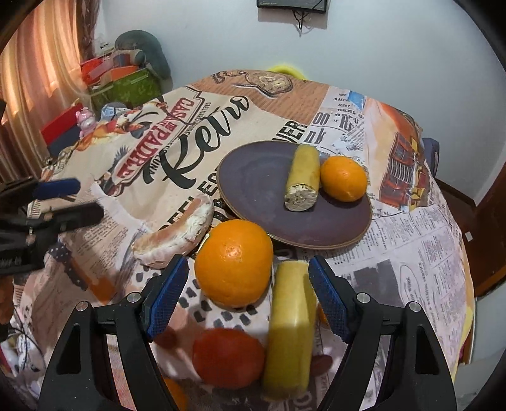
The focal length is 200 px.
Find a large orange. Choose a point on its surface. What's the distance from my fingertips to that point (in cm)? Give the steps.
Where the fingertips would meet: pixel (248, 263), depth: about 12.9 cm
Large orange: pixel (233, 263), depth: about 11.9 cm
Ahead = object depth - fingertip depth = 11.9 - 12.9 = -1.0 cm
Right of the fingertips: about -1.0 cm
Down from the fingertips: about -0.3 cm
Straight-line distance = sqrt(ahead^2 + right^2 + down^2) = sqrt((-1.0)^2 + (-1.0)^2 + (-0.3)^2) = 1.4 cm
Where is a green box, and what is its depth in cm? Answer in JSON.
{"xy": [126, 87], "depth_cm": 97.1}
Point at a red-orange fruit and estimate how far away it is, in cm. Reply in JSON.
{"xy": [228, 356], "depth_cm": 9.2}
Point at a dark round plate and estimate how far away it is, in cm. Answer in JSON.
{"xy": [253, 186], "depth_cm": 22.8}
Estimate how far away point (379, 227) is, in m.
0.196
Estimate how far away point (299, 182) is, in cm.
19.7
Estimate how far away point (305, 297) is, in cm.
12.5
